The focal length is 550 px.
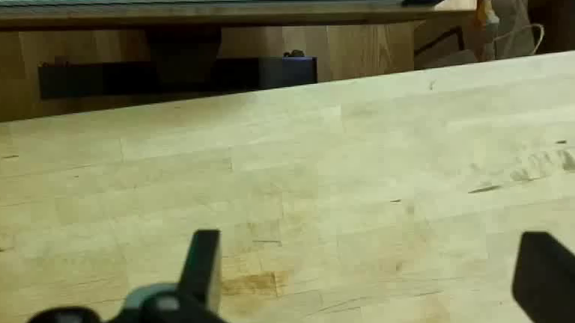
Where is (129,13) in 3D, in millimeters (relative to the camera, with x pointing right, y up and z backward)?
(-148, 138, -517)

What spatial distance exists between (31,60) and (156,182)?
0.893 m

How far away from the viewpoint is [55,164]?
0.454 m

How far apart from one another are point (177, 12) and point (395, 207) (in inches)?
10.86

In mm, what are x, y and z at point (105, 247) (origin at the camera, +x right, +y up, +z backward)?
(-156, -74, -461)

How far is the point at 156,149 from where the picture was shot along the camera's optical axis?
46.9 centimetres

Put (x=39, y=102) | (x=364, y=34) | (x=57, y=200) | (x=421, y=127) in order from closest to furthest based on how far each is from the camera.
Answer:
(x=57, y=200) → (x=421, y=127) → (x=39, y=102) → (x=364, y=34)

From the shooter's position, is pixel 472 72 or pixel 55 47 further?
pixel 55 47

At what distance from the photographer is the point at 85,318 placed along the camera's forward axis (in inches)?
4.13

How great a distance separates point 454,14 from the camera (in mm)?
612

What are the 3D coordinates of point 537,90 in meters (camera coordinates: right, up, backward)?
(0.235, 0.066, -0.534)

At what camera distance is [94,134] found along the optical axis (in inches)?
18.13

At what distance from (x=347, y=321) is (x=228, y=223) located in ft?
0.469

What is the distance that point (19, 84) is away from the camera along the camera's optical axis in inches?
47.13

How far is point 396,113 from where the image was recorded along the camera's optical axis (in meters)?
0.509

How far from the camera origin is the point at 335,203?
0.498 metres

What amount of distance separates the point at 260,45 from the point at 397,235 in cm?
88.3

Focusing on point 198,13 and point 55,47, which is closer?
point 198,13

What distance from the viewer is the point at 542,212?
53.6 cm

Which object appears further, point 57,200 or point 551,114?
point 551,114

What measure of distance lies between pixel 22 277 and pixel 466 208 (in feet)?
1.313

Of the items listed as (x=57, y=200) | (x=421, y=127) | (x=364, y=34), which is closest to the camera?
(x=57, y=200)

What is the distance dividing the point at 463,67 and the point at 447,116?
1.86 inches
